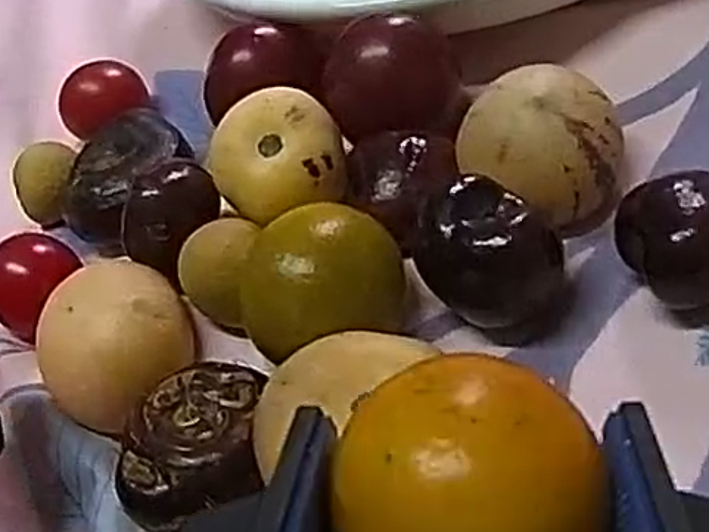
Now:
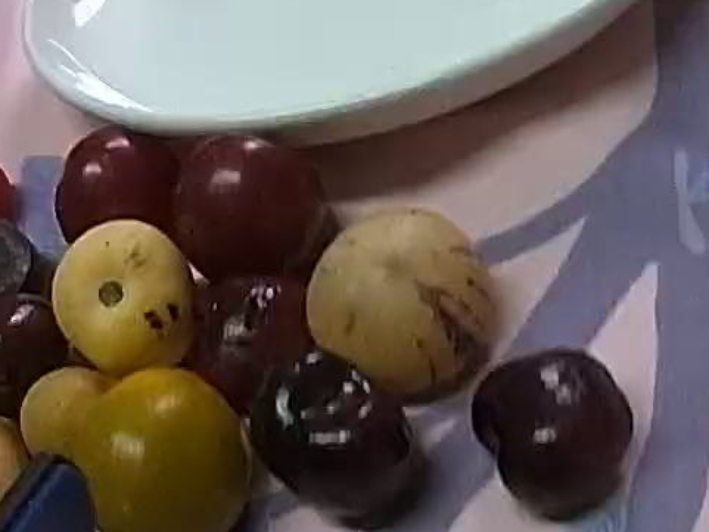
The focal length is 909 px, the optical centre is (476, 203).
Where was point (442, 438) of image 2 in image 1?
[584, 264]
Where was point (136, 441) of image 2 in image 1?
[303, 260]
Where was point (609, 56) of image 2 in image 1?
out of view
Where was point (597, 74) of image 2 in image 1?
out of view
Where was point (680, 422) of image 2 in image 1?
out of view
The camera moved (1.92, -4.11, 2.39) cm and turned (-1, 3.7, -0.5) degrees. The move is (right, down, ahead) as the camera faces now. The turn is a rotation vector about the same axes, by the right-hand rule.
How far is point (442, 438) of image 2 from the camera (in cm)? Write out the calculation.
In image 1: (584, 264)
Lens distortion: small
With the camera's turn undone = (584, 264) rotated by (1, -3.7, 0.5) degrees = (524, 248)
Disparity in y = 248 - 438 = -190 px
Pixels from centre = 248 - 203 = 45 px
Depth = (focal length * move down - pixels from centre * move ahead) / disparity = (909 * (-4.11) - 45 * 2.39) / (-190) = (-3735.99 - 107.55) / (-190) = -3843.54 / (-190) = 20.2 cm
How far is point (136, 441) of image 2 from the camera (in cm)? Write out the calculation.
In image 1: (303, 260)
Lens distortion: too large to triangulate
Depth: about 17.2 cm
